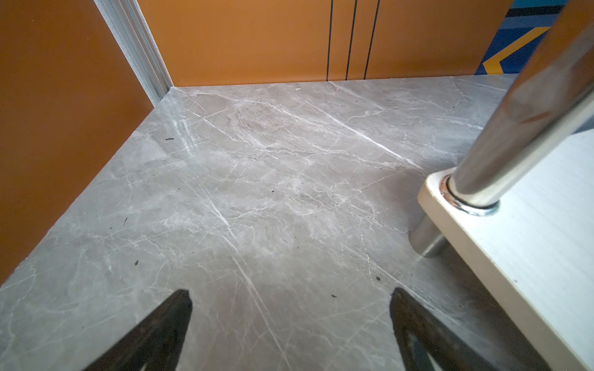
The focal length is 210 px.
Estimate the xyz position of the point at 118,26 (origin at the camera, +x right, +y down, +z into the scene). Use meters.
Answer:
(-0.280, -0.238, 0.340)

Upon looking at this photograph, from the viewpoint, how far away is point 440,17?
33.8 centimetres

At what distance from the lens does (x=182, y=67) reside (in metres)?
0.419

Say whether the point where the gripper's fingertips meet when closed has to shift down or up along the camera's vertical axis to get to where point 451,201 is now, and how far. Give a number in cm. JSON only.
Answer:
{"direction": "up", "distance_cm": 3.9}

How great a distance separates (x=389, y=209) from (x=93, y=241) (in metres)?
0.288

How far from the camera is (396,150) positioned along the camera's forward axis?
253mm

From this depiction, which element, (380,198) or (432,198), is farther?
(380,198)

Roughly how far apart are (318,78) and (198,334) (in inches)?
16.46

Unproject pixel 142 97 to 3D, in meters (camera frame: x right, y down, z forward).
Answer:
(-0.281, -0.150, 0.397)

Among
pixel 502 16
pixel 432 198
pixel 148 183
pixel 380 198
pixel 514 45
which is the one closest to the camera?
pixel 432 198

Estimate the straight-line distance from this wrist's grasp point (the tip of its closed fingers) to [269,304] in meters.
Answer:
0.074

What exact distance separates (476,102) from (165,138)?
0.457m

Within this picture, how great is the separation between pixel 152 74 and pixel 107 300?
1.261 feet

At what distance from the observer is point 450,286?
15.6 cm

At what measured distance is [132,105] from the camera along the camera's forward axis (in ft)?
1.220

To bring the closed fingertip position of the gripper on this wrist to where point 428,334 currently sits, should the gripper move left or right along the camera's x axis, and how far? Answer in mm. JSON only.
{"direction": "right", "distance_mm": 47}

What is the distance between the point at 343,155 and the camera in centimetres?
25.4

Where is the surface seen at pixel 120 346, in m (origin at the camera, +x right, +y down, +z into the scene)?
(-0.052, 0.047, 0.064)

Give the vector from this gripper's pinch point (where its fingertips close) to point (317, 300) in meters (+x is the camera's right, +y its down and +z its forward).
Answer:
(0.021, 0.032, 0.062)

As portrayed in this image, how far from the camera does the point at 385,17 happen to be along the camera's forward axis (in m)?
0.343

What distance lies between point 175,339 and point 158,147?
268mm

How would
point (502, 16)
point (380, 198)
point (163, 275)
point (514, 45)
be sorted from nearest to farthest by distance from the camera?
point (163, 275)
point (380, 198)
point (502, 16)
point (514, 45)

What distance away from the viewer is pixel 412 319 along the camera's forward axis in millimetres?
78

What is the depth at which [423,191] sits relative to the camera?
144 mm

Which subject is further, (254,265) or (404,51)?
(404,51)

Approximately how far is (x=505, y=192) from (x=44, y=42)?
461 millimetres

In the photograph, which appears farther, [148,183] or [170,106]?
[170,106]
